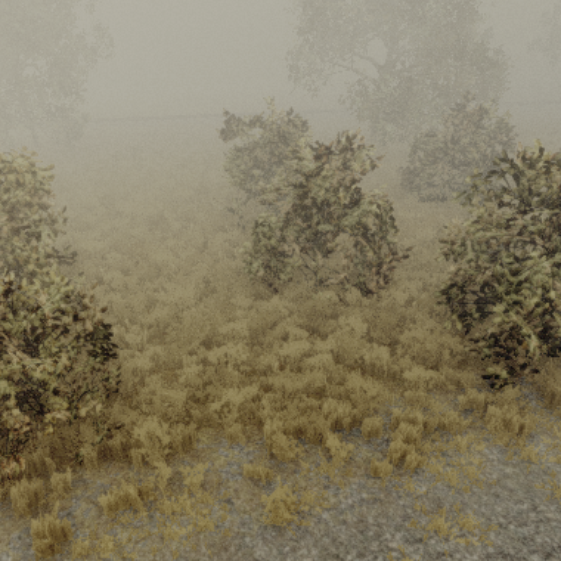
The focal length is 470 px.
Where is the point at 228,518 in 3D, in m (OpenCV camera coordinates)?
(-0.62, 2.84, 5.22)

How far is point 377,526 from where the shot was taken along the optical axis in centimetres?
534

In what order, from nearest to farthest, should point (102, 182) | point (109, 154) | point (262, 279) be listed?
point (262, 279)
point (102, 182)
point (109, 154)

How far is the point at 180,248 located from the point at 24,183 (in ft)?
16.7

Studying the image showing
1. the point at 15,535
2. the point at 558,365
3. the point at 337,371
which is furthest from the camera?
the point at 558,365

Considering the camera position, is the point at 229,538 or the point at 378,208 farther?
the point at 378,208

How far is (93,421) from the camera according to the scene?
22.5 feet

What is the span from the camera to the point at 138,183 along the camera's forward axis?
21046 millimetres

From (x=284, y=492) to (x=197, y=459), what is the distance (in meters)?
1.29

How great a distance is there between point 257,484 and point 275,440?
636 millimetres

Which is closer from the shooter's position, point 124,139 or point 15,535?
point 15,535

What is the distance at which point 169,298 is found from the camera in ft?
33.0

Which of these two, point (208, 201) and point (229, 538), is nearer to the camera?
point (229, 538)

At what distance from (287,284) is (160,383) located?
16.3 ft

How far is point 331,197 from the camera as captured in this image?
34.5 feet

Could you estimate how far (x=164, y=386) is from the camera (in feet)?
25.2

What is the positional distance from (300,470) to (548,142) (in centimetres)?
3026

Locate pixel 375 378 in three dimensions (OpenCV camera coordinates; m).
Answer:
(1.64, 1.79, 8.55)

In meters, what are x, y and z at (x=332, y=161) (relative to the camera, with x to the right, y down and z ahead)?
(0.96, -2.31, 10.30)

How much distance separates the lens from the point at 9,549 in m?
4.53

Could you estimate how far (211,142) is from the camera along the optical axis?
30.6 meters
